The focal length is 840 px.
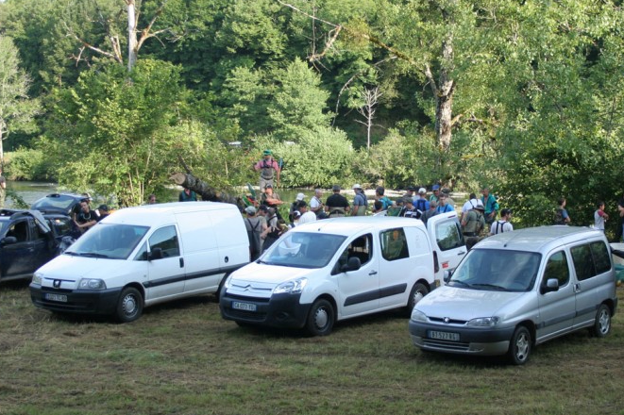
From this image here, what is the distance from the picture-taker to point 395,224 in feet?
46.4

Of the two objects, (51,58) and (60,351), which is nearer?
(60,351)

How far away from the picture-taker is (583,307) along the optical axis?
40.2 feet

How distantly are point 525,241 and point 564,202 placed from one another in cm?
683

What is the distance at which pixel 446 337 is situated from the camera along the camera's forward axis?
11.0 metres

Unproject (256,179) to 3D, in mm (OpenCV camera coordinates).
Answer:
(-1701, -854, 25880)

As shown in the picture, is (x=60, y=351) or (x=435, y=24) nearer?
(x=60, y=351)

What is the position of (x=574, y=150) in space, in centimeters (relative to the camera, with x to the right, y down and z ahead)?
(673, -146, 2127)

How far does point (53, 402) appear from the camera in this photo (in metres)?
9.45

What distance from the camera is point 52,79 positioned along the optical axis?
77.5m

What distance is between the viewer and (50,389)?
999 centimetres

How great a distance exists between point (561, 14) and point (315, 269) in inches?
590

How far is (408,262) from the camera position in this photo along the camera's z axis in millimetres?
14231

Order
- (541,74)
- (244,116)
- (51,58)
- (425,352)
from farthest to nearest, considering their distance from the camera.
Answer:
1. (51,58)
2. (244,116)
3. (541,74)
4. (425,352)

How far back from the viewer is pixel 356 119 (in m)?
70.8

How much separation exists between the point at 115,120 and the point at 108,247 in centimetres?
921

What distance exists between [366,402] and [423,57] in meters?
20.5

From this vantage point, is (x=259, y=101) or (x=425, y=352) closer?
(x=425, y=352)

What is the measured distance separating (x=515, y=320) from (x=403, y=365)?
1.60 meters

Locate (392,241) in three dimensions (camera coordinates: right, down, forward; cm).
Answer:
(134, 58, 1400)

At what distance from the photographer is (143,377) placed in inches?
415

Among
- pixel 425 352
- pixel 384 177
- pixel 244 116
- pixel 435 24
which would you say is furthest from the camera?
pixel 244 116

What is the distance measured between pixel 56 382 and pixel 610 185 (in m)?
15.8
